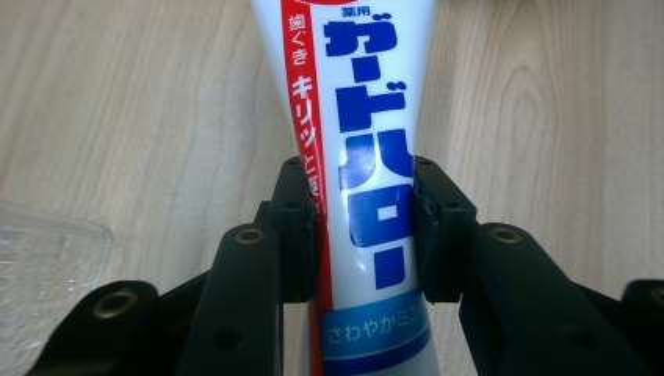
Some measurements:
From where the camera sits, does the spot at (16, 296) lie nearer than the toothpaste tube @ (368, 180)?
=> no
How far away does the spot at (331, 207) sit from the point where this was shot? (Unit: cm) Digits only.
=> 8.7
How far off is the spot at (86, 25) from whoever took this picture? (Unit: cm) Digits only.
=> 15.9
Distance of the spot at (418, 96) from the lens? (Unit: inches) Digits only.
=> 3.7
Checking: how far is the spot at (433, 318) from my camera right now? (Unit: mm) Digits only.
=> 132
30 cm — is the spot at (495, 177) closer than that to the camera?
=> yes
